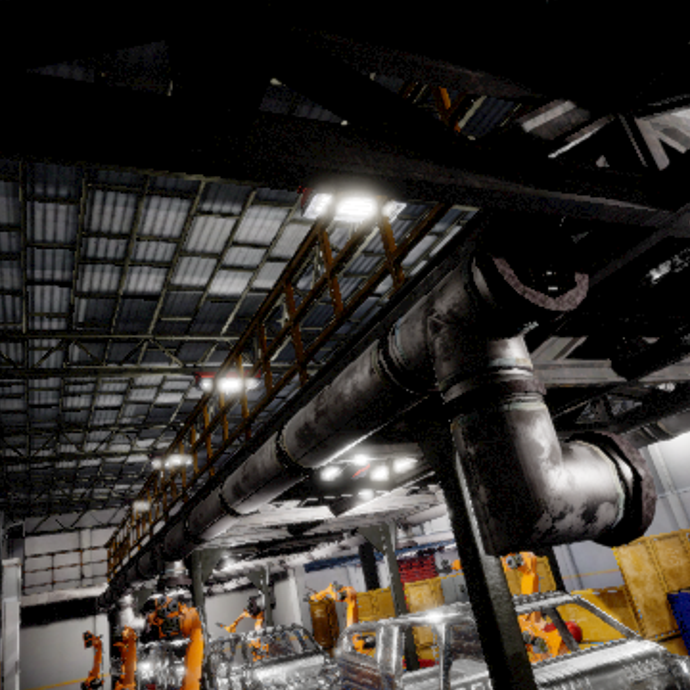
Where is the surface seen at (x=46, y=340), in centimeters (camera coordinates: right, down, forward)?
(-741, -13, 1477)

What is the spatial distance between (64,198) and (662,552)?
13.1 metres

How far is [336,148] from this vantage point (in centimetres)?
202

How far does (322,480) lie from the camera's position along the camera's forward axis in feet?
26.6

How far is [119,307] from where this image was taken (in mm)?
14025

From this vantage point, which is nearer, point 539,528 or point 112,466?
point 539,528

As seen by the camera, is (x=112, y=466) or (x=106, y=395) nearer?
(x=106, y=395)

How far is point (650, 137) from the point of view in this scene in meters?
2.86

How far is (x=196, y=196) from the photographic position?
10.8 metres

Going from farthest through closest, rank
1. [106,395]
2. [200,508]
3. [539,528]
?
[106,395] > [200,508] > [539,528]

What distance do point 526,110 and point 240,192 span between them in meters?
8.28

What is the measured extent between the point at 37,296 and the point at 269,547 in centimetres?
731

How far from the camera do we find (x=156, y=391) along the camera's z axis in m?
19.4

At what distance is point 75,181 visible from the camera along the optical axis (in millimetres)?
9894

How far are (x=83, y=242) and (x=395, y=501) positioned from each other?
7.55 meters

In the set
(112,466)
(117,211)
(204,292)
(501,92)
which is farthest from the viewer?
(112,466)

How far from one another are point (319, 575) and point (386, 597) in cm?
1673

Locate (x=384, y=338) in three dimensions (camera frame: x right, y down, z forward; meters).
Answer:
(0.23, -0.05, 3.80)

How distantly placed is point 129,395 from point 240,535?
9586mm

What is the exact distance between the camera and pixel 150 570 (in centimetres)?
1165

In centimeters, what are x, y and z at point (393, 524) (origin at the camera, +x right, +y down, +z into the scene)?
(94, 357, 1241)

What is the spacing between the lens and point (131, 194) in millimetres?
10495
